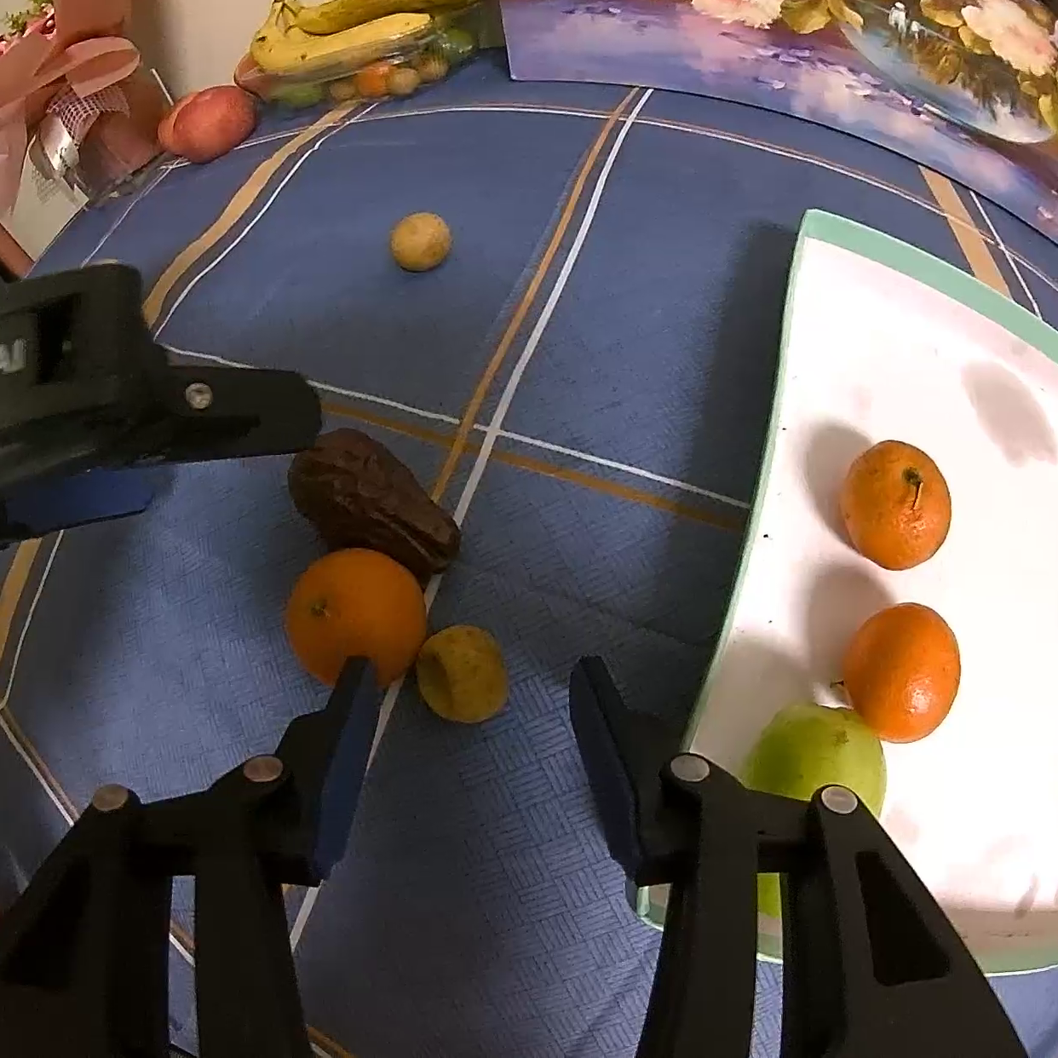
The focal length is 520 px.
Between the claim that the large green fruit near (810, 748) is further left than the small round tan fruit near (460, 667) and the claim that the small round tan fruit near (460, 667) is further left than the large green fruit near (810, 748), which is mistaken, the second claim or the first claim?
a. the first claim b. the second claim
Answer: a
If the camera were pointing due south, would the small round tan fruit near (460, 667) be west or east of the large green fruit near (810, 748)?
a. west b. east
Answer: b
